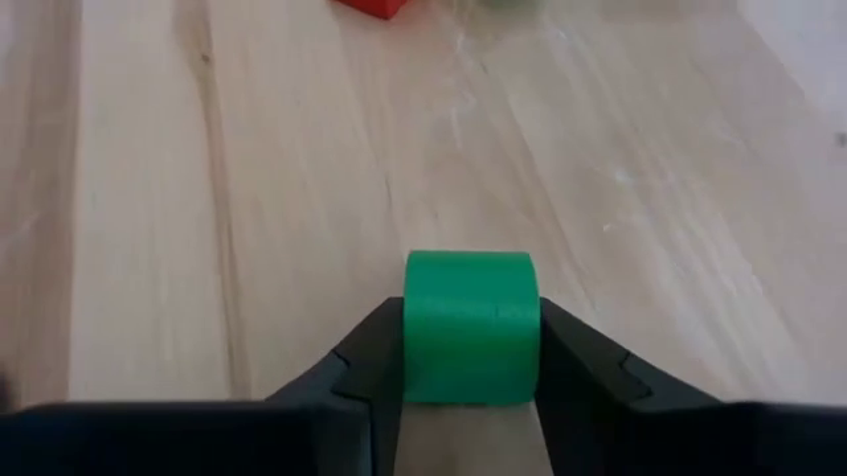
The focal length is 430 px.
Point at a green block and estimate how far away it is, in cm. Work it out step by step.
Position in the image: (471, 304)
Edges: (471, 253), (471, 402)
Span in pixels = 402 - 253 = 149 px
Real span: about 3.3 cm
Depth = focal length * real span / span in pixels = 430 * 3.3 / 149 = 9.5 cm
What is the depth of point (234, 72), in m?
0.15
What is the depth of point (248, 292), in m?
0.12
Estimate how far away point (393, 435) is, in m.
0.08
